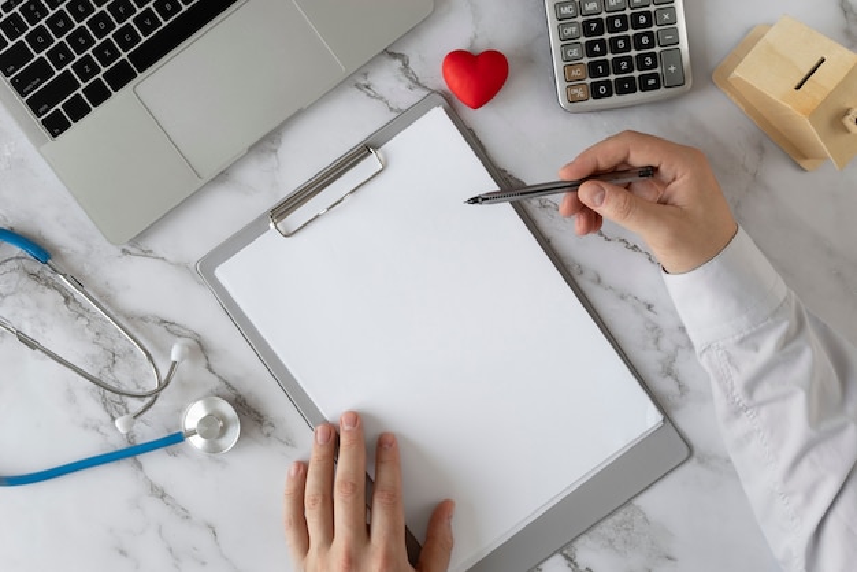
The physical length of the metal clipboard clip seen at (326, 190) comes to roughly 10 centimetres.
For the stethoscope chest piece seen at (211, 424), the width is 5 centimetres.
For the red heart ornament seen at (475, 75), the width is 5 centimetres.
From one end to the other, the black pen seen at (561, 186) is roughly 14 centimetres.
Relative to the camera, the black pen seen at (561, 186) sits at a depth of 84 centimetres.
